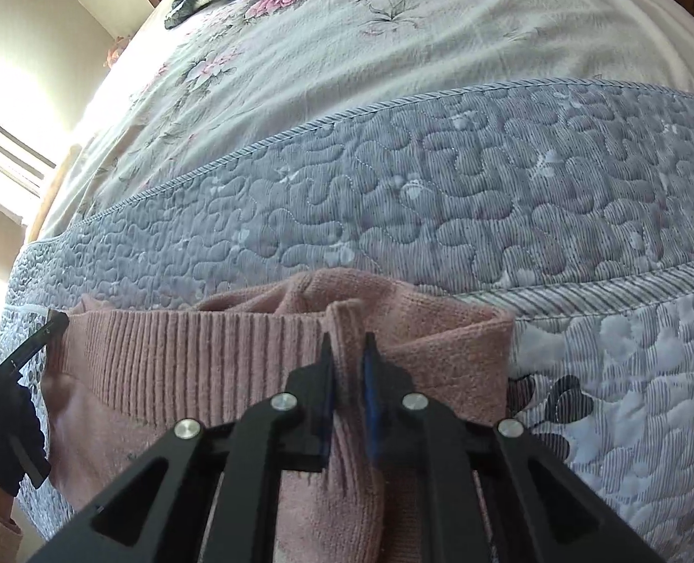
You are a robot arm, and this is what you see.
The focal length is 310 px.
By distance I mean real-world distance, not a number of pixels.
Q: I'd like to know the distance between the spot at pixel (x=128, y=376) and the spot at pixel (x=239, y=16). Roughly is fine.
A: 65 centimetres
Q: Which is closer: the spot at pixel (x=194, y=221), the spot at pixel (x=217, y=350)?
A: the spot at pixel (x=217, y=350)
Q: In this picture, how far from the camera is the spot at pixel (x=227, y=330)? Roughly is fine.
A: 17 centimetres
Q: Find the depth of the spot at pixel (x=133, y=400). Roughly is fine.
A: 17 centimetres
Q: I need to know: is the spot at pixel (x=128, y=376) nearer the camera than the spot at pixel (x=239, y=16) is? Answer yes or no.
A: yes
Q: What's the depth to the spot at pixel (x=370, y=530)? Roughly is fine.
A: 10 centimetres
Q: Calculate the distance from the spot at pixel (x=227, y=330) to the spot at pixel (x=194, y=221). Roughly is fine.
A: 17 centimetres
